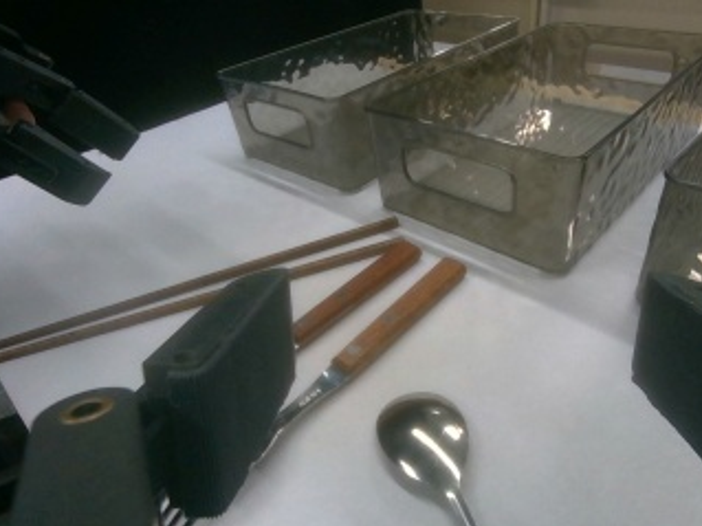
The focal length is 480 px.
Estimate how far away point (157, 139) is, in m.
0.500
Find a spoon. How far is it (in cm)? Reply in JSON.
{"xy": [421, 423], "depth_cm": 20.6}
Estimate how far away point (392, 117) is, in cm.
29.7
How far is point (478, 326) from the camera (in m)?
0.256
